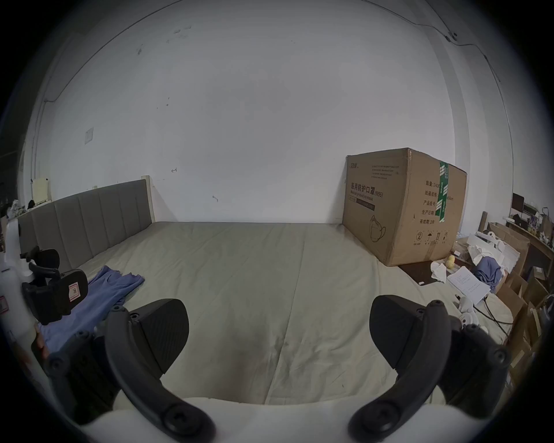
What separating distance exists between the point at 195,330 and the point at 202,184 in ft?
3.250

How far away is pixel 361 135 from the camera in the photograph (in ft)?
3.194

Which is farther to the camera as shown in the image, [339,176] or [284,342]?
[339,176]

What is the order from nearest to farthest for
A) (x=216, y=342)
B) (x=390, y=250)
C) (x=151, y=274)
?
1. (x=216, y=342)
2. (x=151, y=274)
3. (x=390, y=250)

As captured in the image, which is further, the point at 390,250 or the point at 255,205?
the point at 255,205

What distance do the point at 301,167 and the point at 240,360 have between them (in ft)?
3.486

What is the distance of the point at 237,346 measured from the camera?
28.2cm

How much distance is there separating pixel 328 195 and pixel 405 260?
0.681 m

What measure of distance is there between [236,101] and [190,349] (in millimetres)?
1277

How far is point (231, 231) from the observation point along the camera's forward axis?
944mm

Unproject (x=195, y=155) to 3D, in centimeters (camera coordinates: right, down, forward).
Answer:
(-57.3, -47.0, 100.9)

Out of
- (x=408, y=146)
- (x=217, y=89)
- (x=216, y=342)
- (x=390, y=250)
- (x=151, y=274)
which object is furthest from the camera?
(x=408, y=146)

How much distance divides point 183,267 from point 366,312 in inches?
25.38

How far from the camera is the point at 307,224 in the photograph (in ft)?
3.591

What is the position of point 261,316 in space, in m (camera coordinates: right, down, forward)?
(-0.038, 0.240, 0.371)

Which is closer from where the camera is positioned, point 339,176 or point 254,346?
point 254,346

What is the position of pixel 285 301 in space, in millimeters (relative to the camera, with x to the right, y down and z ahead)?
(26, 225, 430)

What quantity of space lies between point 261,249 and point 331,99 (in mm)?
1087

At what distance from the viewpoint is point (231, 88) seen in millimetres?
863

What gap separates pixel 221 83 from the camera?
84.6 cm

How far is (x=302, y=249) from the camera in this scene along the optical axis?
0.752 m

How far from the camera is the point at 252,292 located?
46.0 centimetres

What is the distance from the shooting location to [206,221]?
1157 mm
